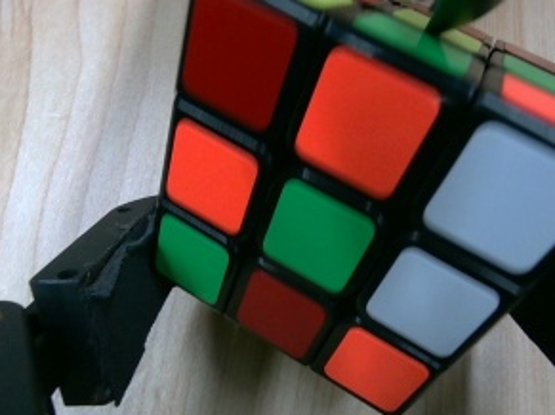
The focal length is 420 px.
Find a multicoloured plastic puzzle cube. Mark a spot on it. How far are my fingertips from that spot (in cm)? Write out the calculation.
Where the fingertips would meet: at (340, 236), depth ≈ 11.2 cm
Multicoloured plastic puzzle cube: at (397, 162), depth ≈ 5.0 cm
Forward = object depth - fingertip depth = 5.0 - 11.2 = -6.2 cm
Right of the fingertips ≈ 0.2 cm
Down from the fingertips ≈ -1.0 cm
Total distance = √(forward² + right² + down²) = √((-6.2)² + 0.2² + (-1.0)²) = 6.3 cm
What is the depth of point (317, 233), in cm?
6.0
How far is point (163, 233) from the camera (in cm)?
7.3
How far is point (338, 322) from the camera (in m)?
0.067
